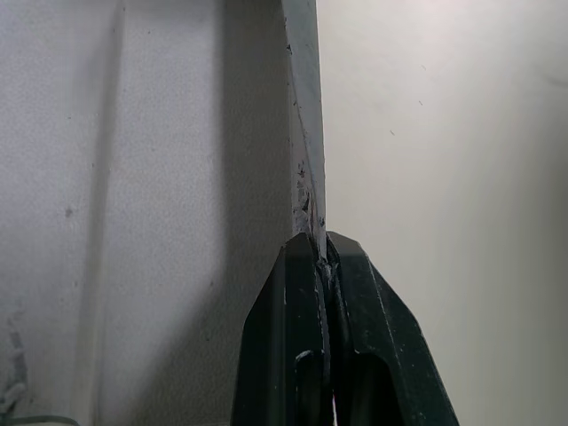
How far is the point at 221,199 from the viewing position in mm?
113

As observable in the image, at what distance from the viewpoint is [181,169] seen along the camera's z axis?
115 millimetres

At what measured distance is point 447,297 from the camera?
124mm

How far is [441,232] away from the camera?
13.0cm

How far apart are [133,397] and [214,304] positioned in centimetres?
3.0

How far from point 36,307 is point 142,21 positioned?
0.346 ft

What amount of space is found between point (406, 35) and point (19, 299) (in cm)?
16.9

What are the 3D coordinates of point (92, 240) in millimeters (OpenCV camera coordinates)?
(-56, 8, 103)

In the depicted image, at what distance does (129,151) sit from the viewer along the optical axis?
115 mm

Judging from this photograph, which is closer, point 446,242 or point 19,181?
point 19,181

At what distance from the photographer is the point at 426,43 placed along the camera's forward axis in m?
0.15

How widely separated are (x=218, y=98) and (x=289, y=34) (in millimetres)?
36

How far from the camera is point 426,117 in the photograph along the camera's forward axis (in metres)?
0.14

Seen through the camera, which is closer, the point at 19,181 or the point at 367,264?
the point at 367,264

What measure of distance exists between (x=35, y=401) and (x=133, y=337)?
0.087 ft

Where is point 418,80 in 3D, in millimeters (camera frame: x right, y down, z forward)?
(56, -56, 145)

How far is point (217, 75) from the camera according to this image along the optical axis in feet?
0.42

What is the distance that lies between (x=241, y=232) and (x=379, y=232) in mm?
50

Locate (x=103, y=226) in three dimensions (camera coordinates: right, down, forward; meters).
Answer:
(-0.054, 0.004, 0.105)

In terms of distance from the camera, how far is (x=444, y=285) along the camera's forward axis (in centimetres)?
12.5

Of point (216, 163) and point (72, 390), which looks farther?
point (216, 163)

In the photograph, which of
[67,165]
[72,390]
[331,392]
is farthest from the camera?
[67,165]

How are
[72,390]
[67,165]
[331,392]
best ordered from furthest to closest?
1. [67,165]
2. [72,390]
3. [331,392]
